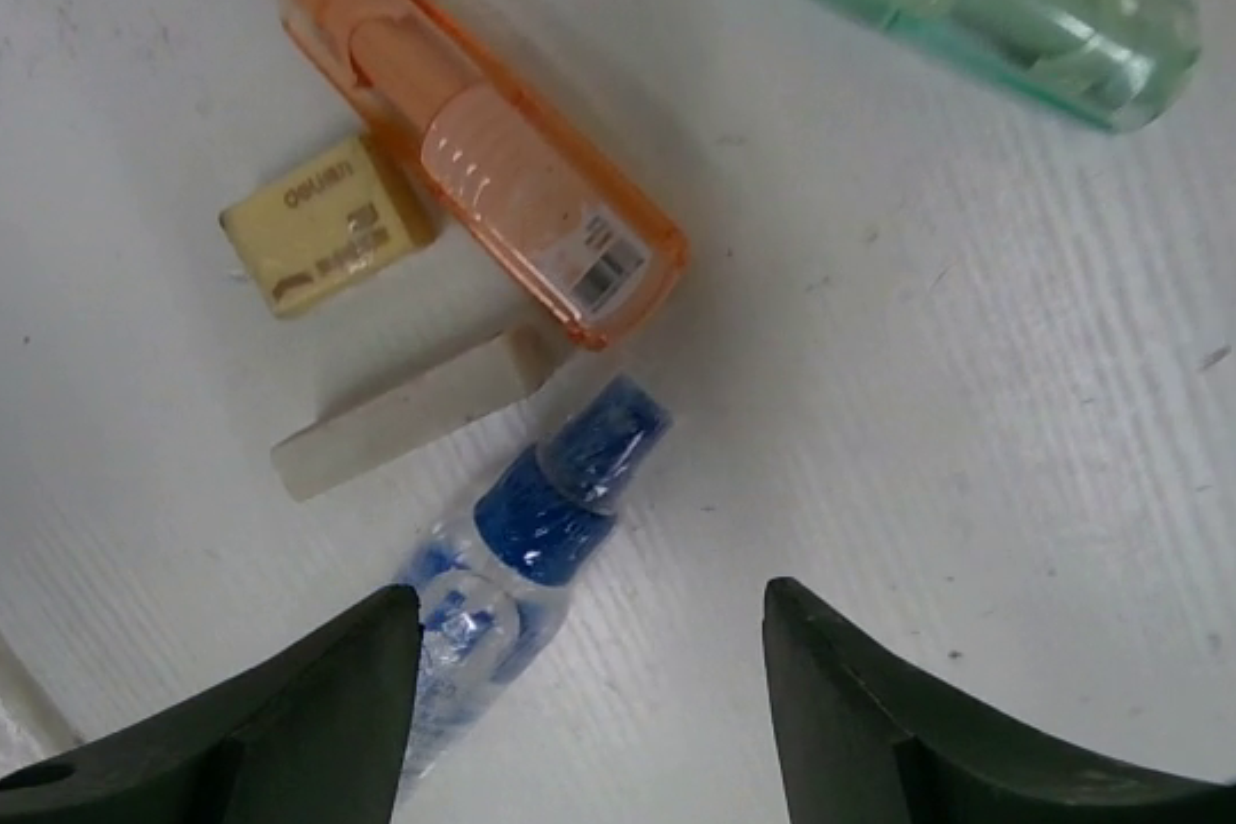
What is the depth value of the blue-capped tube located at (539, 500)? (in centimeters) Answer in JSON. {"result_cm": 16.1}
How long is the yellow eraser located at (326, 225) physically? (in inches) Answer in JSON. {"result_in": 1.4}
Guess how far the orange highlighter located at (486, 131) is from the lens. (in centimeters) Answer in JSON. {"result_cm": 15.1}
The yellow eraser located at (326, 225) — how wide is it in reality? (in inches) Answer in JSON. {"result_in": 0.9}
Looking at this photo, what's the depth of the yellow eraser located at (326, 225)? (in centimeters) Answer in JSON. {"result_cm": 16.2}
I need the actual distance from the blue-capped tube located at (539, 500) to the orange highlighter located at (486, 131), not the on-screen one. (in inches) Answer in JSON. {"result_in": 2.5}
